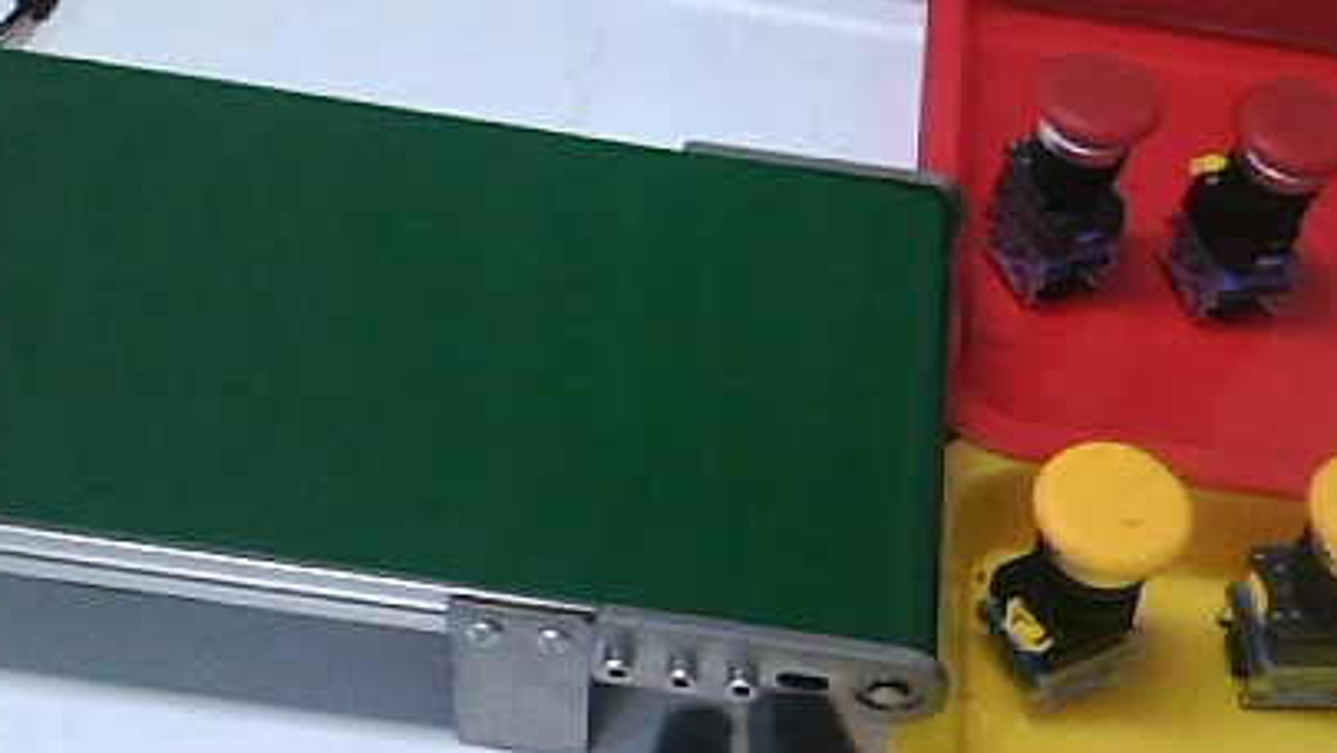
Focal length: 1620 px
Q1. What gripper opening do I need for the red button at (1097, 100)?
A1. The red button at (1097, 100): about 3.5 centimeters.

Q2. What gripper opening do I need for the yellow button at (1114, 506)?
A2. The yellow button at (1114, 506): about 3.6 centimeters.

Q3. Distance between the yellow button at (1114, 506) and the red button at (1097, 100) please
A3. I get 14.2 centimeters.

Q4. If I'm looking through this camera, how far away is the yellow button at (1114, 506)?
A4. Its depth is about 38.3 centimeters.

